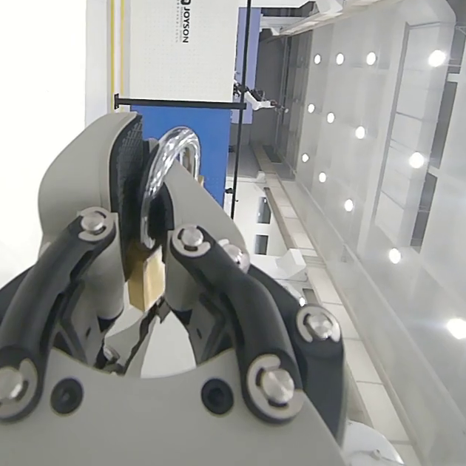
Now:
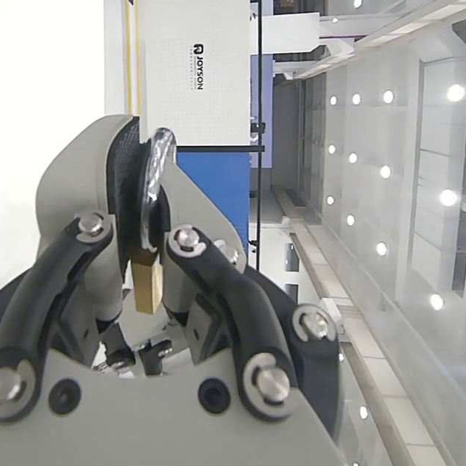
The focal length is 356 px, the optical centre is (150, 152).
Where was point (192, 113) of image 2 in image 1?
[176, 67]
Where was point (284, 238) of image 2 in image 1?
[258, 192]
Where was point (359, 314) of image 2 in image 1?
[322, 264]
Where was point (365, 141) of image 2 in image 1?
[344, 102]
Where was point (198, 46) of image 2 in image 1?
out of view
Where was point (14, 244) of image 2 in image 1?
out of view
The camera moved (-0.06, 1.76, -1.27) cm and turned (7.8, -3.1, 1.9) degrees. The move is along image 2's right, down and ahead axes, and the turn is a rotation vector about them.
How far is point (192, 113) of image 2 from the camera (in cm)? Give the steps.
In image 1: (176, 67)
Lens distortion: small
Corrected for the turn = (176, 67) rotated by (-7.8, 3.1, -1.9) degrees = (193, 116)
Parallax in y = 116 − 113 = 3 px, too small to triangulate
Depth by eye ≈ 332.2 cm
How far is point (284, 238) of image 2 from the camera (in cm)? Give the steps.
In image 1: (258, 192)
Lens distortion: small
Corrected for the turn = (258, 192) rotated by (-7.8, 3.1, -1.9) degrees = (285, 239)
Parallax in x = 285 − 284 = 1 px, too small to triangulate
Depth by eye ≈ 824.6 cm
